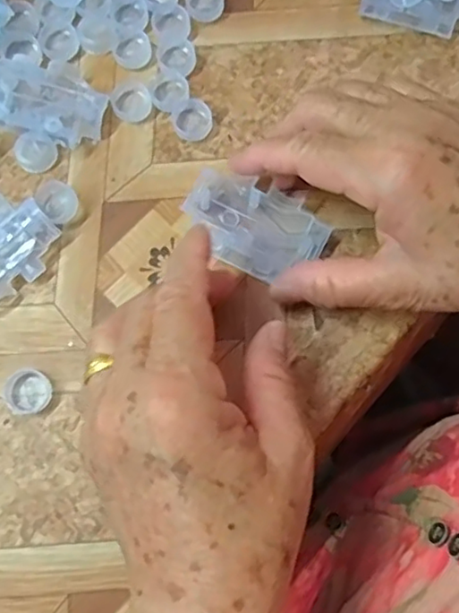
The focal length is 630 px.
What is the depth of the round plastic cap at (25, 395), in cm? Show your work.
Edge pixels: (3, 392), (54, 392)
True size: about 2.4 cm
Size in the image = 54 - 3 = 51 px
Depth = focal length * true size / size in the image = 630 * 2.4 / 51 = 29.6 cm
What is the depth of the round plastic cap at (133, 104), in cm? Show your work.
Edge pixels: (131, 79), (131, 123)
True size: about 2.3 cm
Size in the image = 123 - 79 = 44 px
Depth = focal length * true size / size in the image = 630 * 2.3 / 44 = 32.9 cm
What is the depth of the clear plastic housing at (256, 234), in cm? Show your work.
Edge pixels: (188, 196), (318, 258)
True size: about 7.1 cm
Size in the image = sqrt((318 - 188)^2 + (258 - 196)^2) = 144 px
Depth = focal length * true size / size in the image = 630 * 7.1 / 144 = 31.1 cm
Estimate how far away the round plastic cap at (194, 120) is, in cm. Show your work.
Edge pixels: (191, 97), (191, 142)
True size: about 2.3 cm
Size in the image = 142 - 97 = 45 px
Depth = focal length * true size / size in the image = 630 * 2.3 / 45 = 32.2 cm
